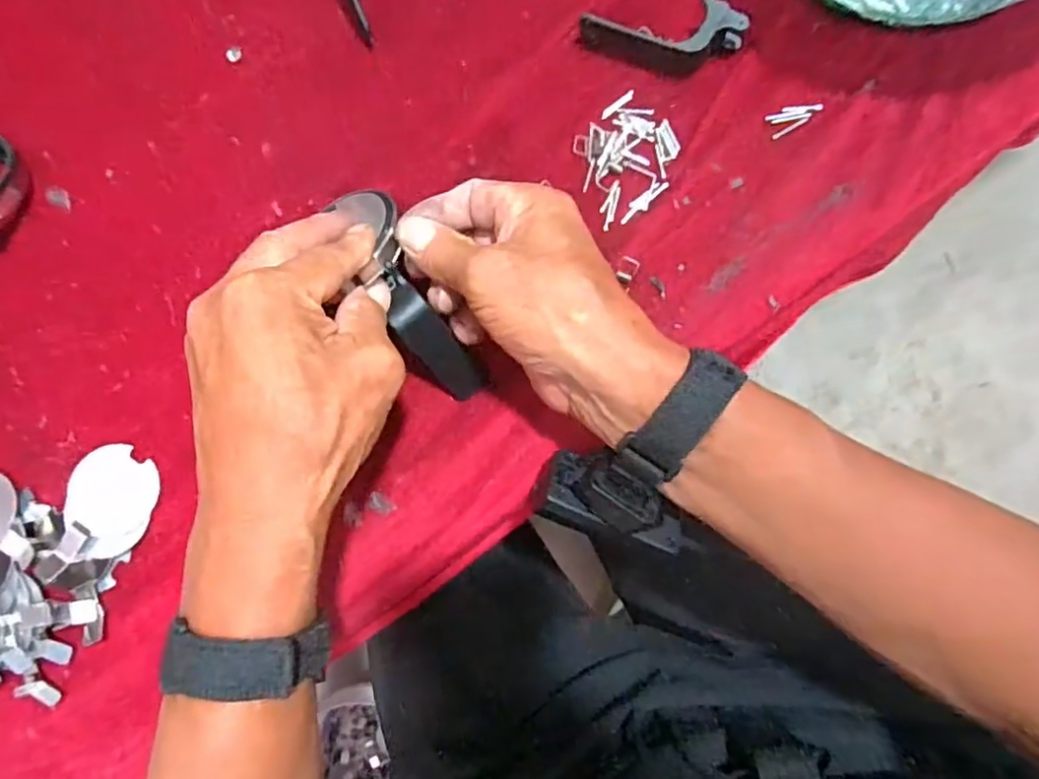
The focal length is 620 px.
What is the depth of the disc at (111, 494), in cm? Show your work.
Endpoints: (112, 443), (112, 559)
True size ≈ 7.3 cm
Apparent size = 559 - 443 = 116 px
Depth = focal length × true size / apparent size = 620 × 7.3 / 116 = 39.0 cm
